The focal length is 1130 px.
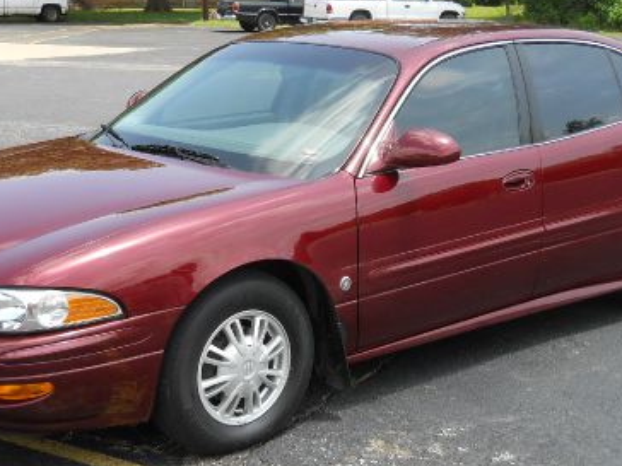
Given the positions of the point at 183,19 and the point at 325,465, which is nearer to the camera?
the point at 325,465

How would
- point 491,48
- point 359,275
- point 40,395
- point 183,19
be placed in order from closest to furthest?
point 40,395, point 359,275, point 491,48, point 183,19

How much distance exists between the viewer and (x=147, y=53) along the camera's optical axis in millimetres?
27796

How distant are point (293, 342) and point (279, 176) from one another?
65cm

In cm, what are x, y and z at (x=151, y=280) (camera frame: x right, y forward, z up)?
(-53, 377, -16)

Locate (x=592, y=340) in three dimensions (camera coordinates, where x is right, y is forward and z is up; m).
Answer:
(1.39, 5.60, -0.53)

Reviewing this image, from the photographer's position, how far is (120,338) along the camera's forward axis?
3707 millimetres

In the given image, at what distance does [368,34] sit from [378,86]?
555mm

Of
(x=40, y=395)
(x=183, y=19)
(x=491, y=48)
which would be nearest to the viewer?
(x=40, y=395)

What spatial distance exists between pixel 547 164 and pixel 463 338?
0.99m

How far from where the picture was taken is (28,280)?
11.9 feet

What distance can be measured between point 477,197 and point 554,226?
1.80 feet

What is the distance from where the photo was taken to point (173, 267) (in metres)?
3.82

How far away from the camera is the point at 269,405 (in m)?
4.20

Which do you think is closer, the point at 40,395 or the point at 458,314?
the point at 40,395

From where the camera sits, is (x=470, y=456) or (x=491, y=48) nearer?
(x=470, y=456)

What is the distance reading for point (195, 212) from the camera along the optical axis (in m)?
4.00

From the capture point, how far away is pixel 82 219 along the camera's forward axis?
395cm

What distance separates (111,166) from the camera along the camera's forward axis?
4.59 m

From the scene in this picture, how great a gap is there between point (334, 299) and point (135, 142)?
4.16 feet

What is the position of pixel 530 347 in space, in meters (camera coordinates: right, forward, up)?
(1.06, 5.47, -0.55)

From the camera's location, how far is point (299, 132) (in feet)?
15.3

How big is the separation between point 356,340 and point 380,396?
1.44 ft
